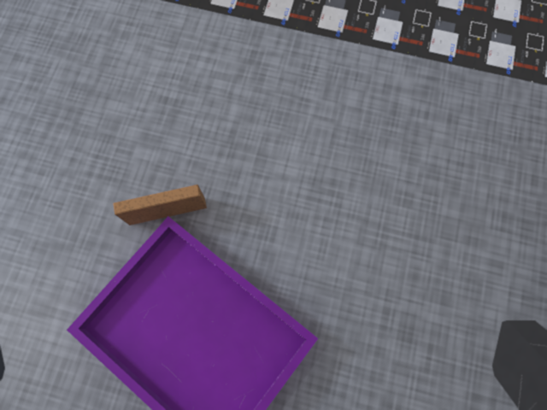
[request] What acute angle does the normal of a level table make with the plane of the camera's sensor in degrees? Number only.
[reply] 74
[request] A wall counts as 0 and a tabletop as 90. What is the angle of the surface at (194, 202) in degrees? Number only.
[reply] 0
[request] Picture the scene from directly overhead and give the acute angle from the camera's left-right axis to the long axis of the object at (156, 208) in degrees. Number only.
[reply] 13
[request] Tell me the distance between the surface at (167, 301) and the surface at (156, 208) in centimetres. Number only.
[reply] 8
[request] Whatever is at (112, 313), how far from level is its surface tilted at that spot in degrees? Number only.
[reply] 0
